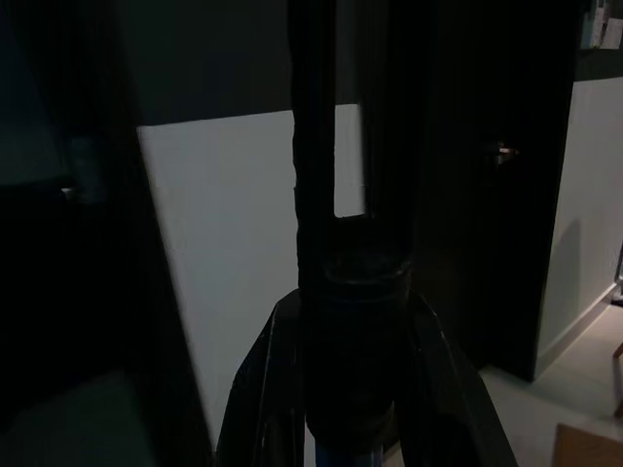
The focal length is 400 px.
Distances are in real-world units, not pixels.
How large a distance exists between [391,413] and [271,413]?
0.035 metres

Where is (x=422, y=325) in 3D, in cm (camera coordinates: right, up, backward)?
(2.3, -2.0, -8.1)

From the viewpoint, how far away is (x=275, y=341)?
0.078 meters

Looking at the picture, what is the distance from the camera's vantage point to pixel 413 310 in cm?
8.4

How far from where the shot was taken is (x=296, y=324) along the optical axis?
83 mm

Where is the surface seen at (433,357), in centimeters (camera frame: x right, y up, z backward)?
(2.4, -2.5, -7.5)

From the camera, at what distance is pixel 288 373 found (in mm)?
72

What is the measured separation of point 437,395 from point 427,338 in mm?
12

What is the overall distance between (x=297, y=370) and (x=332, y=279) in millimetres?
19

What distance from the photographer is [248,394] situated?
2.71 inches

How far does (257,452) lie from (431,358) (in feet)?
0.117

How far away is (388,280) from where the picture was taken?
0.072 metres

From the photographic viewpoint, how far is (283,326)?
82 millimetres

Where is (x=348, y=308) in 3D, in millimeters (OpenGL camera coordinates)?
(7, -15, -74)

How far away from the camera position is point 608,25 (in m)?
1.186

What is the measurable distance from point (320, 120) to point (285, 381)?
0.047 meters

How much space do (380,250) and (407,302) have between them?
1.3cm

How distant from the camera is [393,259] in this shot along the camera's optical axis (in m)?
0.073
